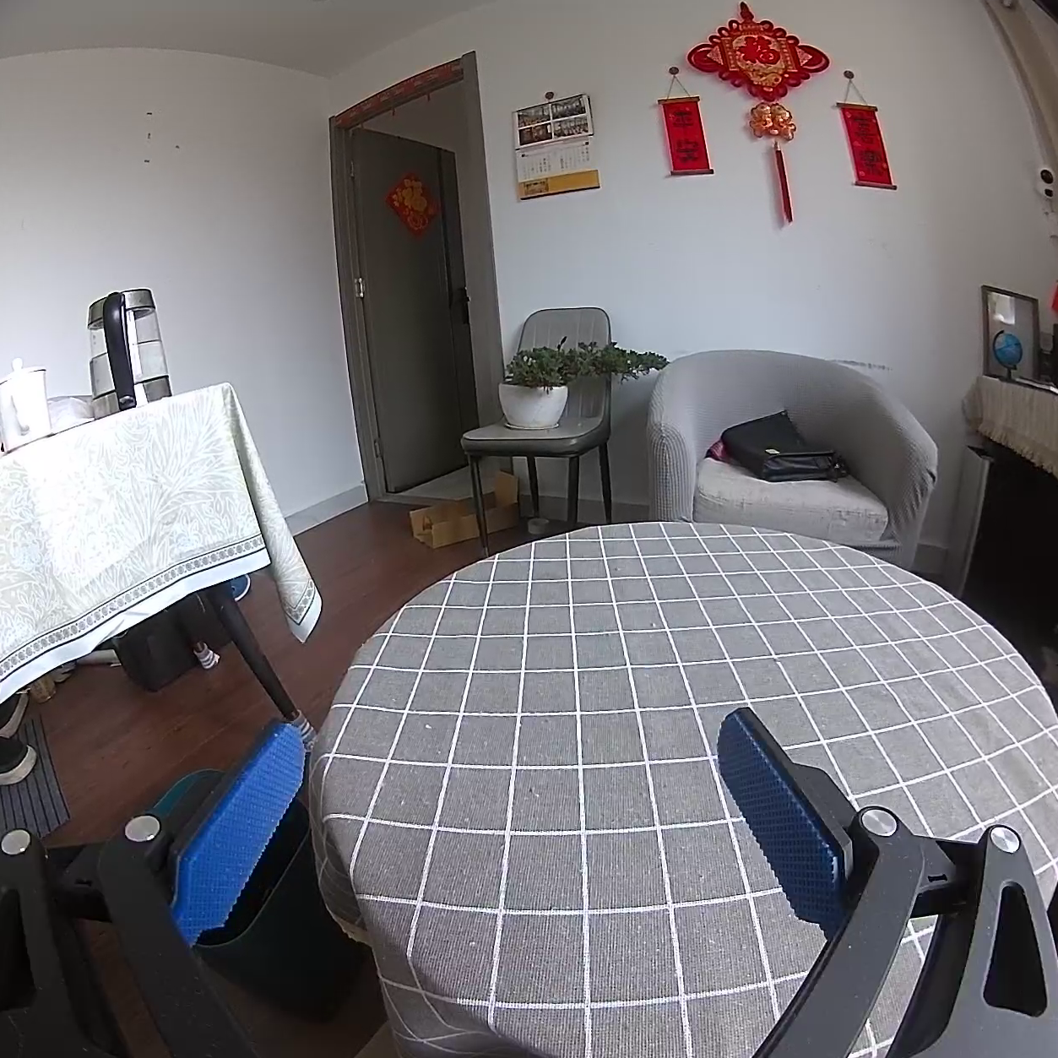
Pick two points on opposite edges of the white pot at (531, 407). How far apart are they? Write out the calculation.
Physical size: about 19.8 cm
Edges: (501, 405), (564, 408)
Apparent size = sqrt((564 - 501)^2 + (408 - 405)^2) = 63 px
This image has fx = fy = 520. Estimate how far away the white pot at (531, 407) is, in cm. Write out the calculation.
Depth = focal length * physical size / apparent size = 520 * 19.8 / 63 = 163.4 cm
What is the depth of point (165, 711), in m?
1.089
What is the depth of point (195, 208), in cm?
142.5
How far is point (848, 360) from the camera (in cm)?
128.7
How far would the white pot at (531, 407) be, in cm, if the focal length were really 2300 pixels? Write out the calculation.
Depth = focal length * physical size / apparent size = 2300 * 19.8 / 63 = 722.9 cm
